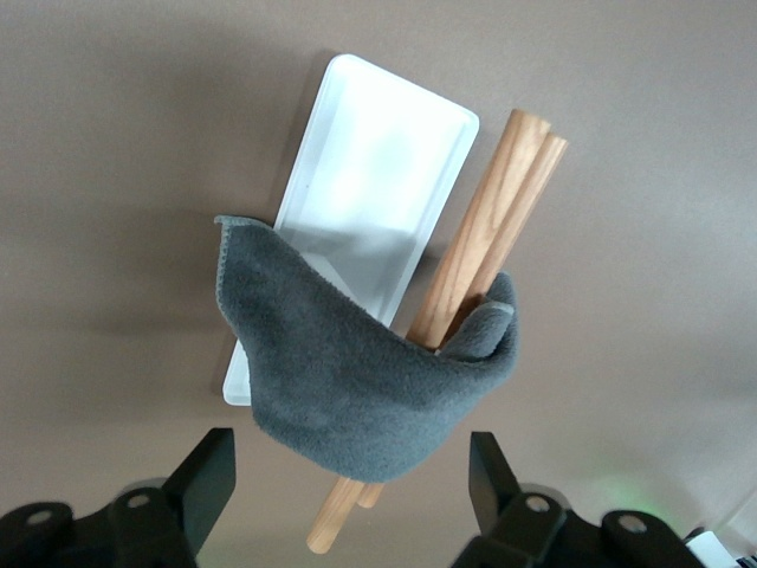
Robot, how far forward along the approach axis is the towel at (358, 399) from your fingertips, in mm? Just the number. 29
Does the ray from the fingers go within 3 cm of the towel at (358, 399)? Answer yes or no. Yes
